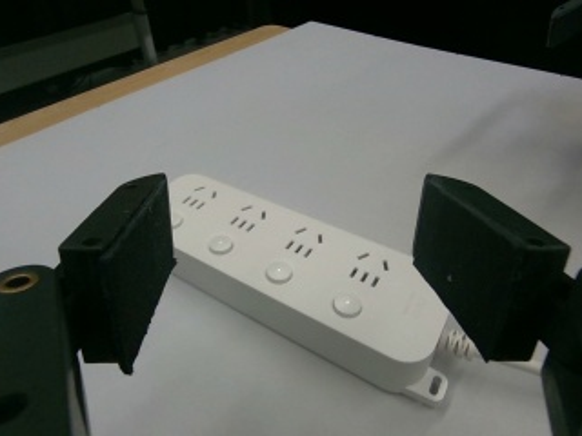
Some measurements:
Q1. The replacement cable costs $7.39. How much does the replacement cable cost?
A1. The replacement cable costs $7.39.

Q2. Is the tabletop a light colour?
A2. Yes, it is light.

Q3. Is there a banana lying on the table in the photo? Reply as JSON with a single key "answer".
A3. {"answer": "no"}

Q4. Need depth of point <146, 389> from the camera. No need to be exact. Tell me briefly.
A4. Estimated at 8 inches.

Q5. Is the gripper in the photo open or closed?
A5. The gripper is open.

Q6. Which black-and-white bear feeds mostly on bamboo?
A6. The giant panda

